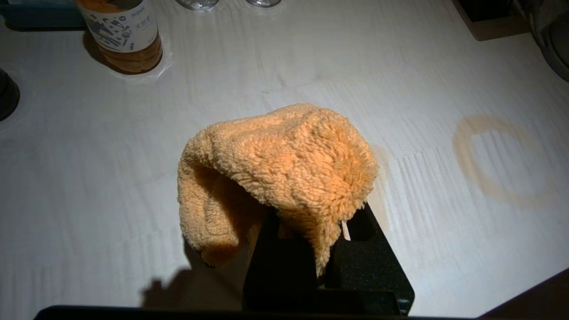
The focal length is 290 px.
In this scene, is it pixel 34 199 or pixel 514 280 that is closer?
pixel 34 199

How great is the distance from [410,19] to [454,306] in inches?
16.31

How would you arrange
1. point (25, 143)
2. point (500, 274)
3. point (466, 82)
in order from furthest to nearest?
point (466, 82) > point (500, 274) > point (25, 143)

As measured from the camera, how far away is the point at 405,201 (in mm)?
354

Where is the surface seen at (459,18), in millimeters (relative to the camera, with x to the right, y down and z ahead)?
(297, -244, 485)

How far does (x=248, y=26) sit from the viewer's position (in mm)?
389

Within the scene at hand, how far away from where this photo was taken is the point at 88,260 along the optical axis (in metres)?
0.266

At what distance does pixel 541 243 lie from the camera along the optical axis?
376mm

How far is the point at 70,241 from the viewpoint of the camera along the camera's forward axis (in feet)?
0.878

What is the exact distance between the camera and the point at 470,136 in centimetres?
41.0

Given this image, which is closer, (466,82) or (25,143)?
(25,143)

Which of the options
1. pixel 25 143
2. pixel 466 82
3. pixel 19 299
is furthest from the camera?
pixel 466 82

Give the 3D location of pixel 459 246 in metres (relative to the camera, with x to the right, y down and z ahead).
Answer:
(0.213, 0.102, 0.349)

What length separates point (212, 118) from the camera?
33.6cm

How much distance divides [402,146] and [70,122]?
1.274 feet

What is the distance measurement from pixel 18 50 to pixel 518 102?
67.5cm

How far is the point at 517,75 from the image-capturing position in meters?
0.472

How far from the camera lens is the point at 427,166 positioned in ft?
1.237

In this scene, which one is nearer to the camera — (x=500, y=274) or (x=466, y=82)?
(x=500, y=274)

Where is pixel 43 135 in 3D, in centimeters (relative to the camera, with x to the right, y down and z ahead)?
(-24.6, -2.8, 29.3)

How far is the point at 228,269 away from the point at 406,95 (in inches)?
12.88

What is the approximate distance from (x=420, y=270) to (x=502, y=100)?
0.311 metres

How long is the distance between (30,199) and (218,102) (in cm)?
20.8
